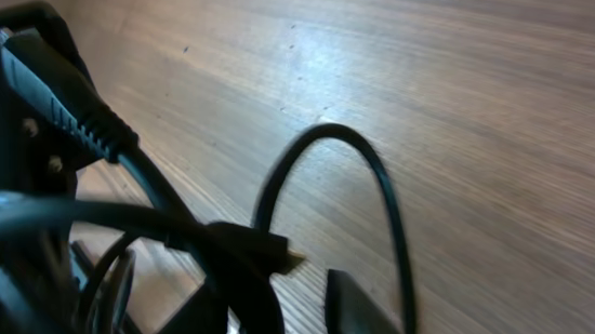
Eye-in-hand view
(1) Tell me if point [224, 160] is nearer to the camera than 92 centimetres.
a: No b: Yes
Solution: b
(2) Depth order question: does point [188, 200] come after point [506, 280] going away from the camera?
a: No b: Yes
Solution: b
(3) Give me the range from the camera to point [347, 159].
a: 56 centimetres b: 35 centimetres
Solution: b
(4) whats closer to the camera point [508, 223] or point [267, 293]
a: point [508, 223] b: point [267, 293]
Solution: b
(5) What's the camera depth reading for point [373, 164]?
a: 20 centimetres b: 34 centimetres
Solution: b
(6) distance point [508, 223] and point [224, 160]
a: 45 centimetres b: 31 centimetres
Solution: b
